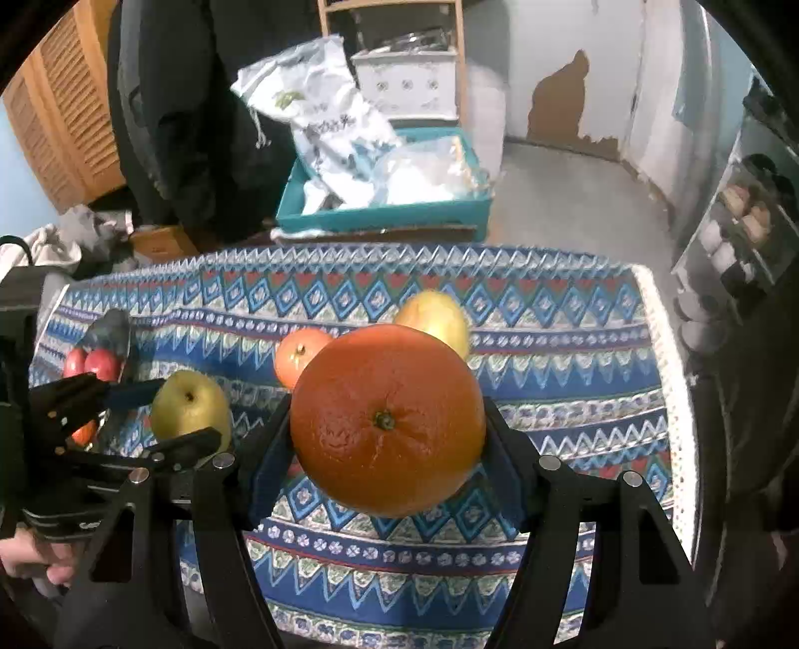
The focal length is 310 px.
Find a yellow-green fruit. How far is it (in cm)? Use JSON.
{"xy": [431, 312], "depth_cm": 25.1}
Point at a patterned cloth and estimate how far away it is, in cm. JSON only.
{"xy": [575, 357], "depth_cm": 27.0}
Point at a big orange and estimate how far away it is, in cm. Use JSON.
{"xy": [387, 406], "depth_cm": 7.8}
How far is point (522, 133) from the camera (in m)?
1.229
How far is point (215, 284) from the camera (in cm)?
35.4
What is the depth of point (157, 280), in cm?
39.6
